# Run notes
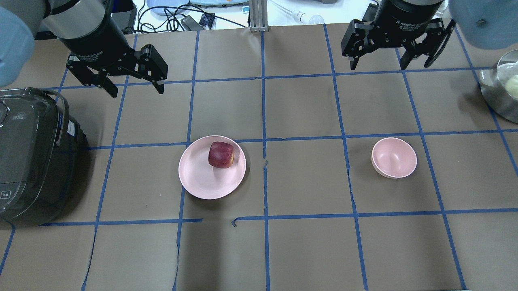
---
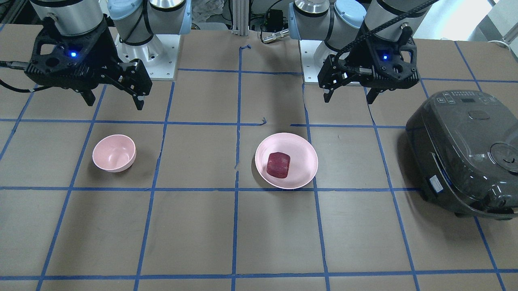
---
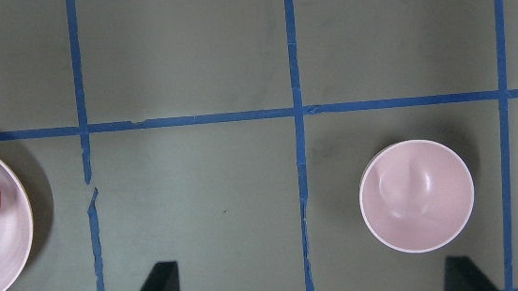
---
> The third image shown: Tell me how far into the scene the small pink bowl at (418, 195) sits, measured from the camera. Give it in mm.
504
